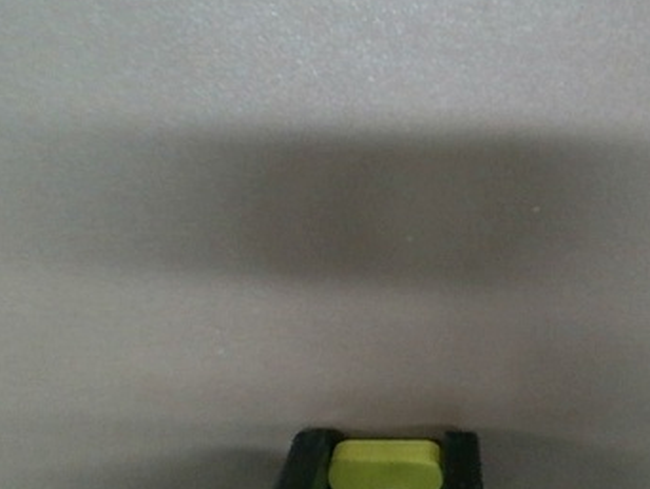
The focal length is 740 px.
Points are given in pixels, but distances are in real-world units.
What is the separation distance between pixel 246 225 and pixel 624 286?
79 millimetres

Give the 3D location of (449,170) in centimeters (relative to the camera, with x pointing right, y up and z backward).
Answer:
(2.5, 1.5, -14.7)

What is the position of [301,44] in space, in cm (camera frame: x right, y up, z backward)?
(-0.5, 3.9, -14.5)

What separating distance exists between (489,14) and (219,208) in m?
0.067

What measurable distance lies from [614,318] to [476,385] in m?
0.033

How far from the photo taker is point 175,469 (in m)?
0.167

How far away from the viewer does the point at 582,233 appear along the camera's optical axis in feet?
0.481

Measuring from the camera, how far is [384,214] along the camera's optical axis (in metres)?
0.151

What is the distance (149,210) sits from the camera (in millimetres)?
156

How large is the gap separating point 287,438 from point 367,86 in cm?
7.6

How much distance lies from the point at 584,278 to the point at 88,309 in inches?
4.06

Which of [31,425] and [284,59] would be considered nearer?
[284,59]

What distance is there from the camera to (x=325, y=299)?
155 mm

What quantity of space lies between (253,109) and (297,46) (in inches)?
0.60

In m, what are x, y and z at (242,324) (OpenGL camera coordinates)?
(-0.017, -0.016, -0.159)

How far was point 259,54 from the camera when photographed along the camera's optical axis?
5.78 inches

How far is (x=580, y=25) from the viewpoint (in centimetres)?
13.8

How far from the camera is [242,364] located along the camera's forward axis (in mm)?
160

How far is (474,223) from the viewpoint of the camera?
149 millimetres
